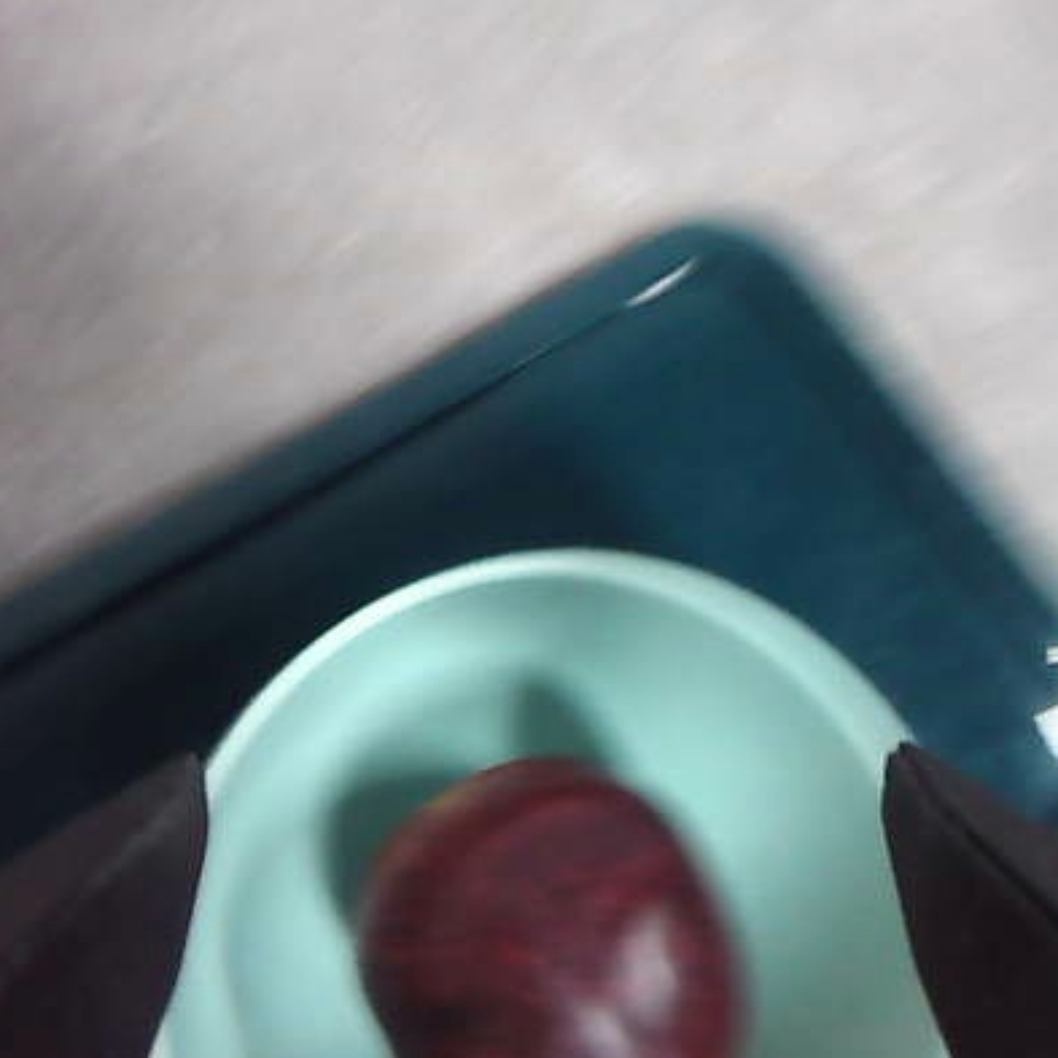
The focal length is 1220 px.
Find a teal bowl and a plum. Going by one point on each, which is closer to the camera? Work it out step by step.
Teal bowl: at (642, 666), depth ≈ 21.4 cm
Plum: at (550, 975), depth ≈ 17.8 cm
Depths: 17.8 < 21.4
Closer: plum
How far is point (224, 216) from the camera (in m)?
0.264
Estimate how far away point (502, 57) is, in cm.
29.4
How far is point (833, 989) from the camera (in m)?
0.203
